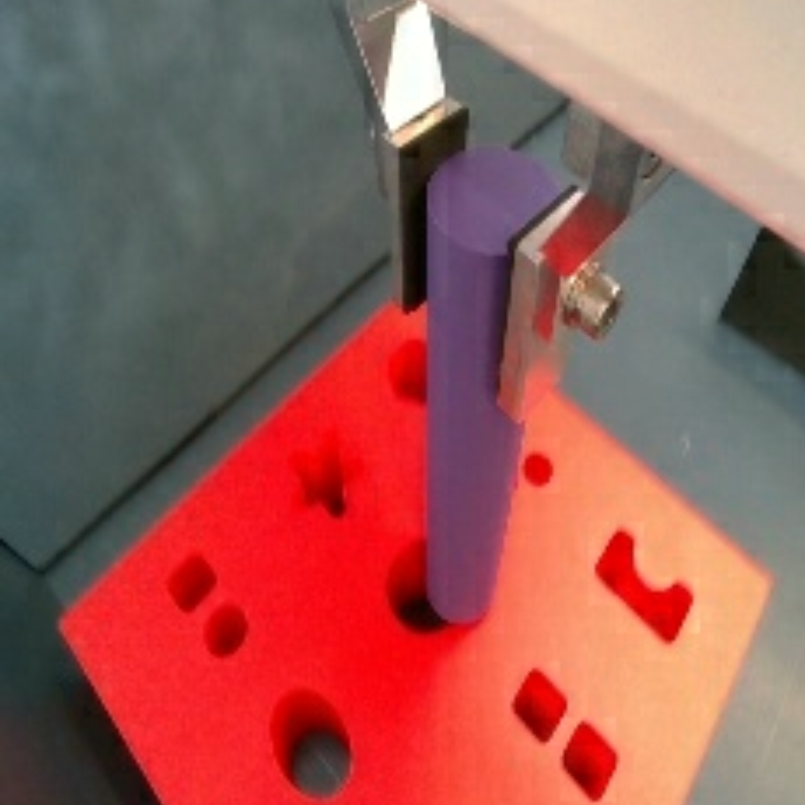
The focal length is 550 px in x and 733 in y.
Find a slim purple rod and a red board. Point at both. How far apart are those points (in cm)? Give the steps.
Slim purple rod: pixel (481, 201), depth ≈ 13.0 cm
Red board: pixel (565, 733), depth ≈ 22.4 cm
Gap across the image ≈ 13.9 cm
Depth gap = 22.4 − 13.0 = 9.4 cm
Straight-line distance = √(gap across the image² + depth gap²) = √(13.9² + 9.4²) = 16.8 cm
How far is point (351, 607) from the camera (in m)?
0.244
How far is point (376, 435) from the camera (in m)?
0.285
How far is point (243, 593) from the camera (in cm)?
24.4
